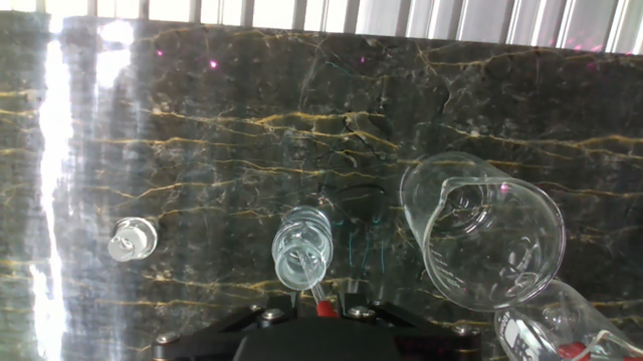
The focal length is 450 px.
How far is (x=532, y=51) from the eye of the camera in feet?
1.140

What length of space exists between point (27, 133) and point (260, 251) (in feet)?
0.685

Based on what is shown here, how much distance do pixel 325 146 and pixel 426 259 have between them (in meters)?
0.133

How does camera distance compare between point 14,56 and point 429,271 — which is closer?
point 429,271

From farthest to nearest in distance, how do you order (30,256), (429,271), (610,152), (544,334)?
1. (30,256)
2. (610,152)
3. (544,334)
4. (429,271)

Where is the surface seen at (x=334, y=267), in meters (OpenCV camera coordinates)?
(0.008, 0.078, 0.390)

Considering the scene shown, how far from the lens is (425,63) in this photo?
350 mm

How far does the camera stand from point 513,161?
36.7cm

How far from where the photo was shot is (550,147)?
0.364m

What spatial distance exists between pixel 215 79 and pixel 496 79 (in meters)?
0.218

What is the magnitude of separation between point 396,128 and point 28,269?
13.22 inches

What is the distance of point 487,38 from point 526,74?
0.042 meters

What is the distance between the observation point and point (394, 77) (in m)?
0.352

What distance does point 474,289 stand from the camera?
0.964 ft

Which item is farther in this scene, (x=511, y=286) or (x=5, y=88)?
(x=5, y=88)

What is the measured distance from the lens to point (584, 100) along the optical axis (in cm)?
35.5

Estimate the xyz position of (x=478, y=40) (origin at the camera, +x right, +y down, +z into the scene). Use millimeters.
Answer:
(117, -103, 346)

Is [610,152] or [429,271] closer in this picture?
[429,271]

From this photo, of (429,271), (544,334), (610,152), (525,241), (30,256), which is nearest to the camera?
(429,271)

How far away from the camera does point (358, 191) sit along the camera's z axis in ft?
1.227

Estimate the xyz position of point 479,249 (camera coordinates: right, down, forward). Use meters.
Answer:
(0.131, 0.062, 0.384)

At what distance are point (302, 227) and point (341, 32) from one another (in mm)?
150

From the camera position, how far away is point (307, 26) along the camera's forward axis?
0.345 metres
